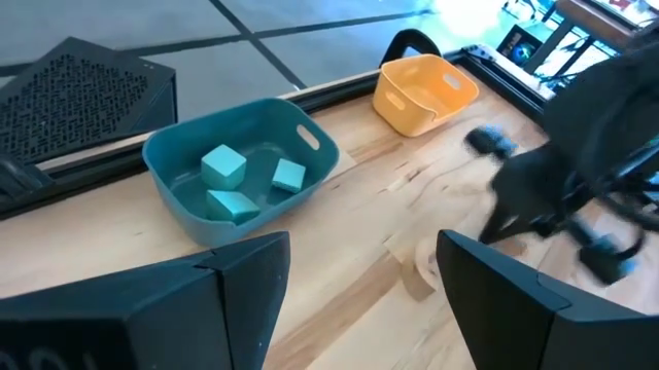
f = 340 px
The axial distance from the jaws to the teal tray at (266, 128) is 26.0 cm.
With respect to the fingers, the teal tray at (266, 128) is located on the left.
